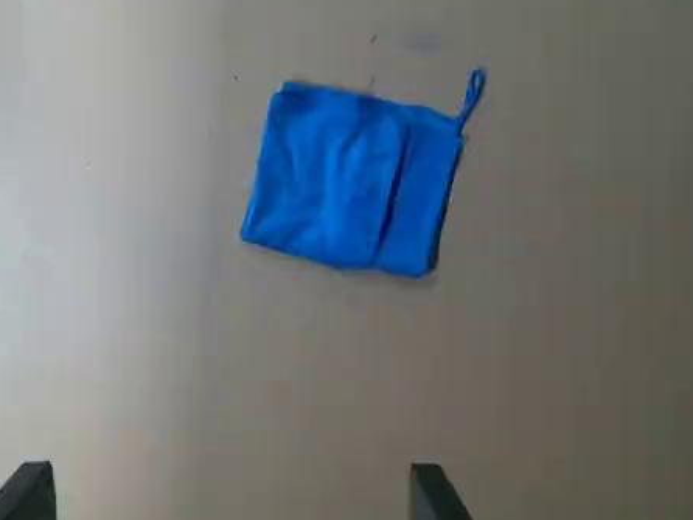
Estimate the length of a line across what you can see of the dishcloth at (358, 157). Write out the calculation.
Real size ≈ 17.2 cm
Endpoints: (262, 136), (453, 178)
Size in pixels = √((453 − 262)² + (178 − 136)²) = 196 px
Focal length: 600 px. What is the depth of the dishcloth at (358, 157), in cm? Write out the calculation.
Distance = focal length × real size / size in pixels = 600 × 17.2 / 196 = 52.7 cm
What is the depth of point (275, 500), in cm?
60.4
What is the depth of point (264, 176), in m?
0.533
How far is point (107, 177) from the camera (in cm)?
55.2
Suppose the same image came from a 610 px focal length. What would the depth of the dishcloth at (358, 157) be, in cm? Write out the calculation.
Distance = focal length × real size / size in pixels = 610 × 17.2 / 196 = 53.5 cm
